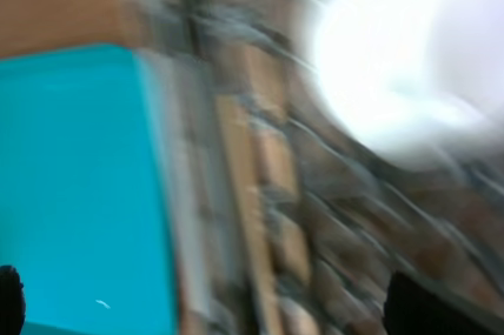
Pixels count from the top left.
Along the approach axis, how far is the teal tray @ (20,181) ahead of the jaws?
11.4 inches
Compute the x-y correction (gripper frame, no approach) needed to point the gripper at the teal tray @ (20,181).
left: 7.9 inches, down: 5.1 inches
